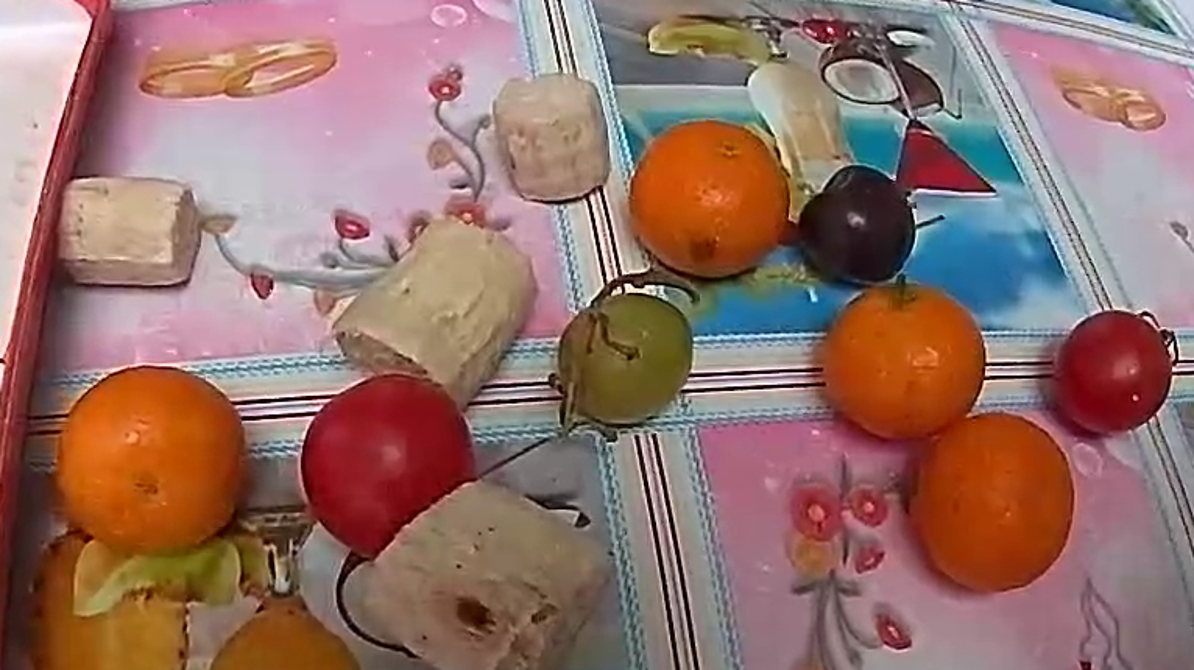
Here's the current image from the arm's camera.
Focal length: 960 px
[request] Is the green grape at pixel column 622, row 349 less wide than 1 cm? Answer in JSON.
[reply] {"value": false}
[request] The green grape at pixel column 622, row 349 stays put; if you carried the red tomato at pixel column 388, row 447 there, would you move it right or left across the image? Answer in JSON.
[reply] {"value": "right"}
